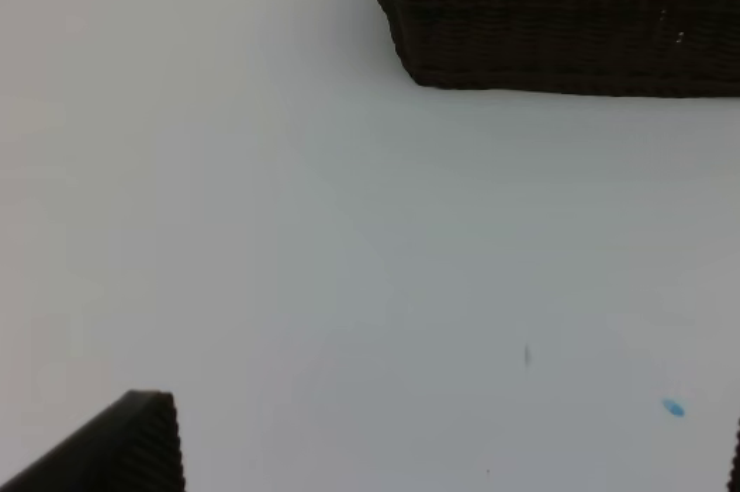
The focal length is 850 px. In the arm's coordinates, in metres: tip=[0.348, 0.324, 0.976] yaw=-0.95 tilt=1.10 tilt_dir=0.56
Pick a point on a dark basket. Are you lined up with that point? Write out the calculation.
Dark basket: pixel (666, 33)
Going straight down, the gripper lands: below the picture
Offset right in the picture ≈ 0.151 m
Offset up in the picture ≈ 0.323 m
Picture right, in the arm's axes = (cos(yaw), sin(yaw)) = (cos(-0.95), sin(-0.95)) = (0.582, -0.813)
Picture up, in the arm's axes = (-sin(yaw), cos(yaw)) = (0.813, 0.582)
Move = offset right × picture right + offset up × picture up = 0.151 × (0.582, -0.813) + 0.323 × (0.813, 0.582) = (0.350, 0.065) m
Goal = tip + move = (0.348, 0.324) + (0.350, 0.065) = (0.698, 0.389) m
Length of the move = √(0.350² + 0.065²) = 0.356 m
Lined up (within 0.02 m)? 0.356 ≥ 0.02, so no
